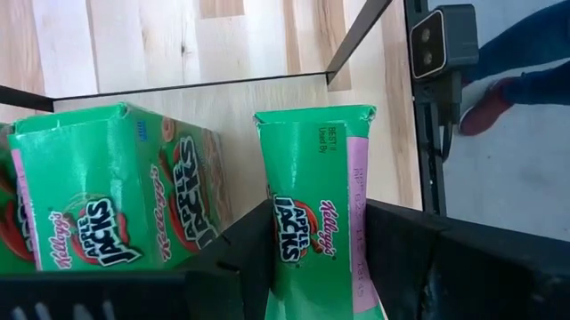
the green cereal box at pixel (313, 192) distance from lens ... 8.5 cm
the spot at pixel (389, 149) distance from lens ... 25.7 cm
the spot at pixel (123, 191) distance from lens ... 8.6 cm
the spot at pixel (480, 135) distance from lens ... 104.1 cm
